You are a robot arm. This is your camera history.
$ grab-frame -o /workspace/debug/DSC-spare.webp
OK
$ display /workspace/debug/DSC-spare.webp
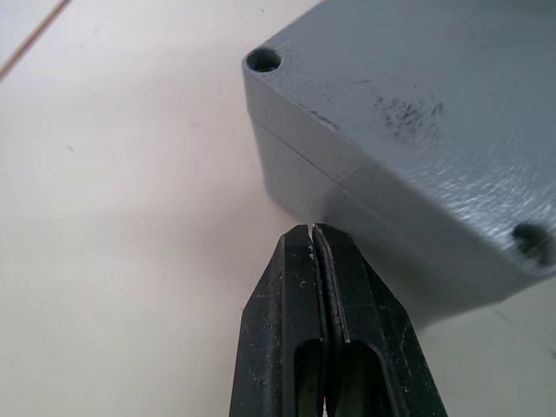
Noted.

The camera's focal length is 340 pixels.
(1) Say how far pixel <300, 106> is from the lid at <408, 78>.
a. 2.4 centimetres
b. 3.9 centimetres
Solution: a
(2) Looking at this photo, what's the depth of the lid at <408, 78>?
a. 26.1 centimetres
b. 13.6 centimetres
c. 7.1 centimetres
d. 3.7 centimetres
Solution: c
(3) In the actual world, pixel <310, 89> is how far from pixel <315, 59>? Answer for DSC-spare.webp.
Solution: 0.9 centimetres
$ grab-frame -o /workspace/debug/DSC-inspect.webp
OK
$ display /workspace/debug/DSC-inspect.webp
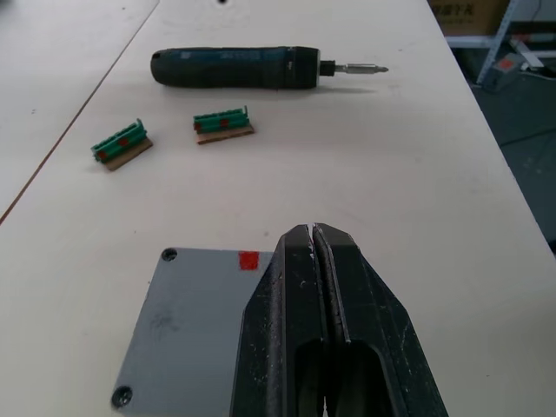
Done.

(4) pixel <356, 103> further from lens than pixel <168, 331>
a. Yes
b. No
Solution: a
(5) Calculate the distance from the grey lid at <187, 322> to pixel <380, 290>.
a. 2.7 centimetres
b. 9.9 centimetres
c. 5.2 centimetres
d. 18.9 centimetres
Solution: b
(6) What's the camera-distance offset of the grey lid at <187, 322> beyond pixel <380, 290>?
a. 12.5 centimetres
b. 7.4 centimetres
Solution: b
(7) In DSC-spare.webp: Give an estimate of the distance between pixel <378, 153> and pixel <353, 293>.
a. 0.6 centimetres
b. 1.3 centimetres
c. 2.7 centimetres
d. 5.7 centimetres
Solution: c
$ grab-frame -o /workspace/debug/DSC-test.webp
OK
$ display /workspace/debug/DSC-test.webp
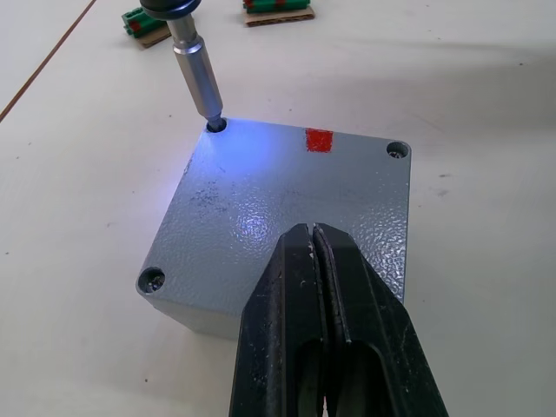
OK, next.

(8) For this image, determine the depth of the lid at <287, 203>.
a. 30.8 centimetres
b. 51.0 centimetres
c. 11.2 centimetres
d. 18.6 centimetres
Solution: c
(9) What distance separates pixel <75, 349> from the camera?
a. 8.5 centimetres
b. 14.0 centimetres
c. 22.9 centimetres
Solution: b
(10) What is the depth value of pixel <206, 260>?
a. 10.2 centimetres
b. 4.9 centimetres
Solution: a
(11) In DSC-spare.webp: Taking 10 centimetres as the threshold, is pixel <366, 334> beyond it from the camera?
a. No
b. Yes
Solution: a
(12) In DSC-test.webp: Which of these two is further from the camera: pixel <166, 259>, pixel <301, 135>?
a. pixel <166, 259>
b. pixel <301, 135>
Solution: b
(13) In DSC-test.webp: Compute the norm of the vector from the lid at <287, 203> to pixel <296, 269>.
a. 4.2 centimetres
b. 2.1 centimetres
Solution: a
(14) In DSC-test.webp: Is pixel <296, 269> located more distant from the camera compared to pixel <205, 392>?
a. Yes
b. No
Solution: b
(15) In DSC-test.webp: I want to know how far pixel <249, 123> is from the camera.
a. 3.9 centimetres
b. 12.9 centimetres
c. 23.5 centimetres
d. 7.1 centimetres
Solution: b
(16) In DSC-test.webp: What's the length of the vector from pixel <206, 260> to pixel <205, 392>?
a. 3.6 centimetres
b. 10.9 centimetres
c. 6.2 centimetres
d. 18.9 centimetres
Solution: c
